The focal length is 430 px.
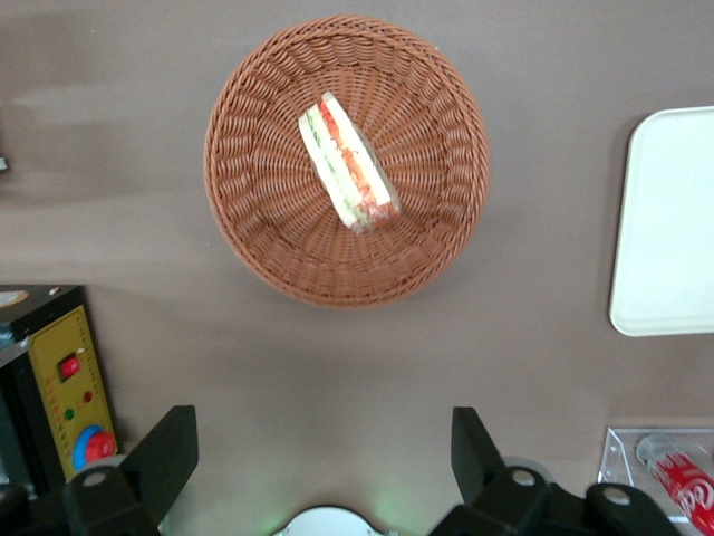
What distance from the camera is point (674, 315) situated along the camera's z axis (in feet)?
1.758

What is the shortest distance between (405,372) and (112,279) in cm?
39.9

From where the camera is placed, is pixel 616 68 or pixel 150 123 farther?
pixel 150 123

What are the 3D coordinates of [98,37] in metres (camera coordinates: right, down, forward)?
(-0.280, -0.253, 0.461)

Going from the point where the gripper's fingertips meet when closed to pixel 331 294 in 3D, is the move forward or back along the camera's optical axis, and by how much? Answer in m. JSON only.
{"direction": "forward", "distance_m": 0.331}

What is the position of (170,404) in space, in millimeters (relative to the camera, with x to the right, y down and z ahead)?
(-269, 185, 610)

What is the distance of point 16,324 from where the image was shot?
1.465 ft

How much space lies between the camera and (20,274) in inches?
21.78

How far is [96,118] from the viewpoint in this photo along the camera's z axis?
0.488 meters

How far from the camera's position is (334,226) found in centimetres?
50.5

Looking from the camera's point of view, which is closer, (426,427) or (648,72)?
(648,72)

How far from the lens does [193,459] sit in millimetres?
147

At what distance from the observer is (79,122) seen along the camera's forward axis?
49.0cm

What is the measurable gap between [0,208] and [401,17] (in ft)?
1.713

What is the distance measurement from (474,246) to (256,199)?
26.4 centimetres

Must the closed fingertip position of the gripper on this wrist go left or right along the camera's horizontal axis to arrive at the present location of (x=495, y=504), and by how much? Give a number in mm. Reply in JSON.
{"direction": "right", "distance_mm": 42}

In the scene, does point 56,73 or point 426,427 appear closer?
point 56,73

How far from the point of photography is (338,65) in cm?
45.2

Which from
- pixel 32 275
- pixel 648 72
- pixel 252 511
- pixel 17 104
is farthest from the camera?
pixel 252 511

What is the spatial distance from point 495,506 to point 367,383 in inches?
19.83

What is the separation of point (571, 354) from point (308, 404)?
0.358 meters

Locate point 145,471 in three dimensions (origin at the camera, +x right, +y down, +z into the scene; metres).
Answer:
(-0.056, 0.052, 0.113)

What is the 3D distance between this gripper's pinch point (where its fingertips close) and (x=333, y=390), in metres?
0.443

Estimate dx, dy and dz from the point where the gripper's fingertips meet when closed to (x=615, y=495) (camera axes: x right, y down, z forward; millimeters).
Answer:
(68, -4, -69)

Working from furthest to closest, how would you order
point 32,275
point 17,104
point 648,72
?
point 32,275 → point 17,104 → point 648,72

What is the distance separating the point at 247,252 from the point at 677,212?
0.493 meters

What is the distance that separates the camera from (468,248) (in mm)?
520
